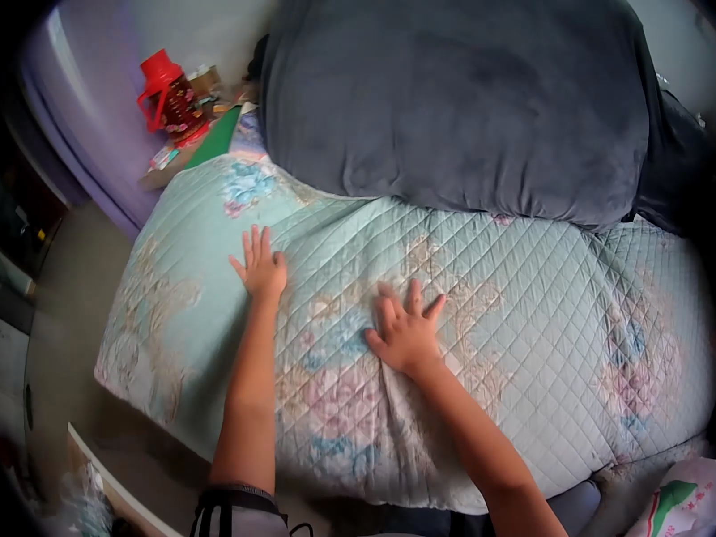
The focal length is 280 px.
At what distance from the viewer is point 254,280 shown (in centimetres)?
49.2

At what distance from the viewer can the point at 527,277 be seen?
425 millimetres

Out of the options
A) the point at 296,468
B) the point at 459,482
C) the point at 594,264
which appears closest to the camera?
the point at 459,482

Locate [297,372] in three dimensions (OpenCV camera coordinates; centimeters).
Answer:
(-9.5, 16.1, 40.2)

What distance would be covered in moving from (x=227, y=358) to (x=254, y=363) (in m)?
0.15

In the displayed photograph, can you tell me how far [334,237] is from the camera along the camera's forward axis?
50.6 cm

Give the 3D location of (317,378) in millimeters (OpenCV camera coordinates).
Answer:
(-63, 165, 391)

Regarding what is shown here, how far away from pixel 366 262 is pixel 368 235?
0.181 feet

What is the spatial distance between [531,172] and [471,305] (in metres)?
0.26

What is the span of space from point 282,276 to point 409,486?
1.375ft

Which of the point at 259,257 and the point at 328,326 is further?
the point at 259,257

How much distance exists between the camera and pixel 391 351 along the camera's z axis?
1.235 ft

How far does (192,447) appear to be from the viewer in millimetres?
340

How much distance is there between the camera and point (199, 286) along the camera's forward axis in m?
0.42

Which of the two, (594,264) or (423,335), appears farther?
(594,264)

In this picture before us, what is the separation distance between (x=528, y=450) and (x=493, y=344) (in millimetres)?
184

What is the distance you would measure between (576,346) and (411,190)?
409 mm

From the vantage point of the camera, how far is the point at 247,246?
1.694 ft

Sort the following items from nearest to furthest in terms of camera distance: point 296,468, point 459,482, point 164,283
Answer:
point 459,482
point 296,468
point 164,283

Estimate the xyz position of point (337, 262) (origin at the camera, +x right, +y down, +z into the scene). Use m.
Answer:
(-0.037, -0.010, 0.490)

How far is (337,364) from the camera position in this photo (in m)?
0.40

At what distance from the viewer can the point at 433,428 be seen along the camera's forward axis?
0.33 m

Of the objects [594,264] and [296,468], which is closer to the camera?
[296,468]
